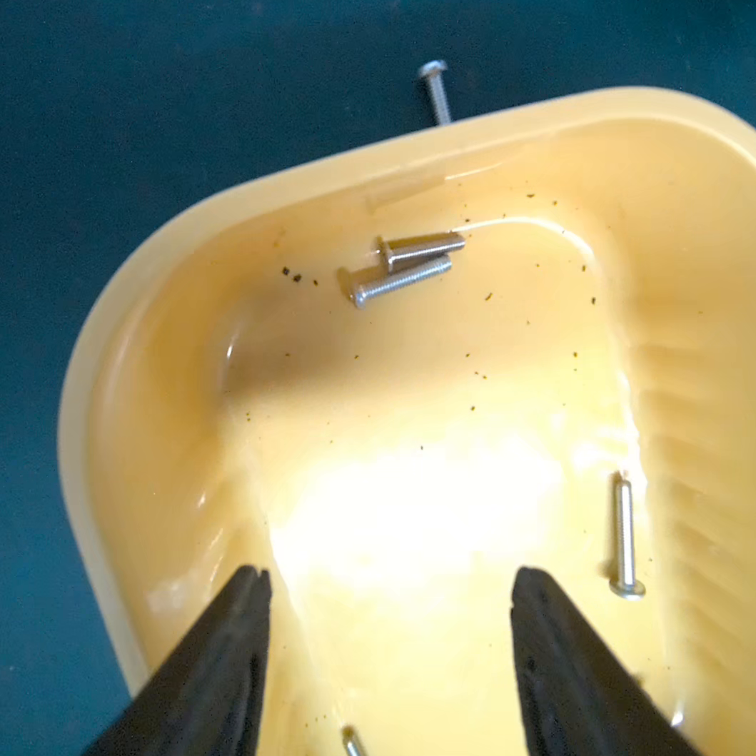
**what's the in-plane offset to the thin screw at <364, 290> from the tool tip's line**
Left: 9 millimetres, up: 28 millimetres

**How far does the hand have to reach forward to get level with the thin screw at <364, 290>?**
Approx. 79 millimetres

